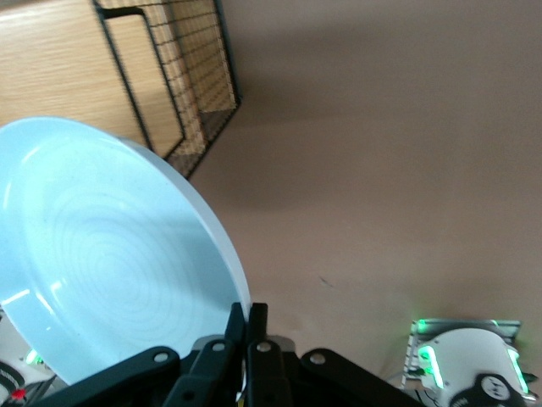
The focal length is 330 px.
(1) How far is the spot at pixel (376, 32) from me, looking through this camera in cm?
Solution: I'd estimate 37.8 cm.
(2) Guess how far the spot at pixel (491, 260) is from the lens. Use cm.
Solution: 54.1 cm from the camera.
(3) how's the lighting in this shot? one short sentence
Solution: The lighting is uneven, with a bright left side and a dimmer, shadowed brownish surface on the right.
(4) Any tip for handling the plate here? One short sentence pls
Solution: Keep a firm grip on the rim and move it slowly so it doesn't slip or knock into the wire basket.
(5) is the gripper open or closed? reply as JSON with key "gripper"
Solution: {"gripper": "closed"}
